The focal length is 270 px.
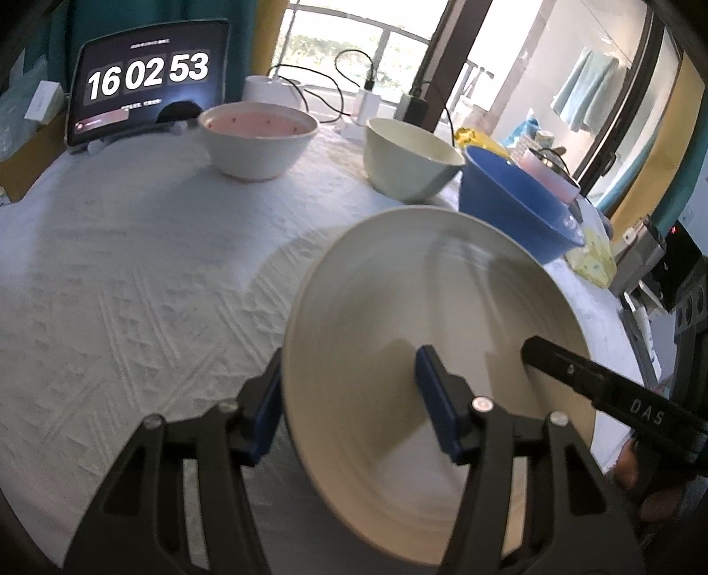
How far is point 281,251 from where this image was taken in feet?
0.618

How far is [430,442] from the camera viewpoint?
10.5 cm

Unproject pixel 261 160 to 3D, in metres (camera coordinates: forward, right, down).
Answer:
(0.204, -0.077, -0.105)

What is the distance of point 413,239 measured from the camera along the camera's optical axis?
0.160 m

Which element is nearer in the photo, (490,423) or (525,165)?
(490,423)

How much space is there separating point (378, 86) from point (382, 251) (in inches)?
81.74

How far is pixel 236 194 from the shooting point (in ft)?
0.706

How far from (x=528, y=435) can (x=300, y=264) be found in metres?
0.166

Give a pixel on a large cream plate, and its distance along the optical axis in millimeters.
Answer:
[398,319], 139 millimeters

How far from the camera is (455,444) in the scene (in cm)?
6.7

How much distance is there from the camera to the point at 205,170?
0.225 metres

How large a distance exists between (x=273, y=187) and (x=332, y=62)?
1.840 metres

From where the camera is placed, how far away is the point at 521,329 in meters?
0.158

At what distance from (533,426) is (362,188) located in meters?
0.265

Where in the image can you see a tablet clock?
[151,84]

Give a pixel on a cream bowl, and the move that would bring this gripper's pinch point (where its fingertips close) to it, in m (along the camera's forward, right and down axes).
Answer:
(407,159), offset (0.100, 0.052, -0.152)

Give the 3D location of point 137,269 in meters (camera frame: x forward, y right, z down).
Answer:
(0.140, -0.143, -0.011)

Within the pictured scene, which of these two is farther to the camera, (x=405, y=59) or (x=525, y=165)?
(x=405, y=59)

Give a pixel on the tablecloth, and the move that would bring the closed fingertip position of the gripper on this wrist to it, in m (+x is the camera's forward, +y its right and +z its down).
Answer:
[133,288], offset (0.001, -0.139, -0.033)

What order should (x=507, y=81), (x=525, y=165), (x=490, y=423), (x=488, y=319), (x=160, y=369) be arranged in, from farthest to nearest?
(x=507, y=81) → (x=525, y=165) → (x=488, y=319) → (x=160, y=369) → (x=490, y=423)

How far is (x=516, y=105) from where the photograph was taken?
1607 mm
